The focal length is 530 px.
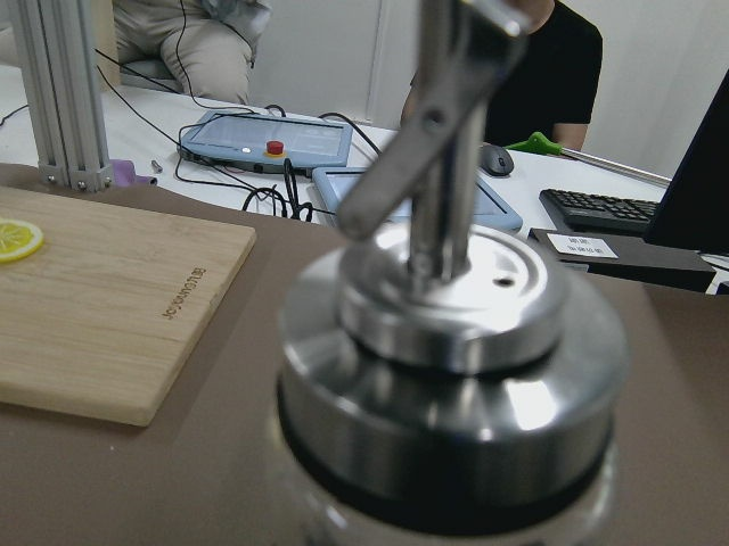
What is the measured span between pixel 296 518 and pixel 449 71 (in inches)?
5.90

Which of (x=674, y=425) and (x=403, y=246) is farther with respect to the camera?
(x=674, y=425)

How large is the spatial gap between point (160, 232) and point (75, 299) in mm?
112

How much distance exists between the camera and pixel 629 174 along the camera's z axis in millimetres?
1140

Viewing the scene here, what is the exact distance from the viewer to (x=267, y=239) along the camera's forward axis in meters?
0.532

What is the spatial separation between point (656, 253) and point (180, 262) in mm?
598

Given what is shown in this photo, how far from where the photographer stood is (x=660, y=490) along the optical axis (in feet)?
1.106

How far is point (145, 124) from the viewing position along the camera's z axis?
104.2 centimetres

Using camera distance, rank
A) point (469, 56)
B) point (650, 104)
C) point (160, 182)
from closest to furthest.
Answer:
point (469, 56), point (160, 182), point (650, 104)

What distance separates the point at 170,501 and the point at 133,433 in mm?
55

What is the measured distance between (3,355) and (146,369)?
3.58 inches

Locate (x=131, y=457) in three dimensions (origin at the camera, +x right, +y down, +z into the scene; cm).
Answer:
(-13.7, 11.0, 30.8)

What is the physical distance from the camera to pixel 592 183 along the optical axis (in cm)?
107.8

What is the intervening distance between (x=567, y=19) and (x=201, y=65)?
36.09 inches

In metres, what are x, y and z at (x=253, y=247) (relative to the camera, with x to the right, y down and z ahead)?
(-0.110, -0.024, 0.517)

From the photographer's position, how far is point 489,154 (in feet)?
3.504

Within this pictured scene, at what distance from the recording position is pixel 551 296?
0.530ft

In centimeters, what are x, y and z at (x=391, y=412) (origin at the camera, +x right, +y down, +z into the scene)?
(0.7, 4.0, 14.9)

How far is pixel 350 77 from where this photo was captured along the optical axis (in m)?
2.339

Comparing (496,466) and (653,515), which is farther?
(653,515)

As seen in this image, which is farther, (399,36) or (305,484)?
(399,36)

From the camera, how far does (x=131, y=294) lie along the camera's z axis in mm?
407

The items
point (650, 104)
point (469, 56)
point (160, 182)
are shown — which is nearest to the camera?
point (469, 56)
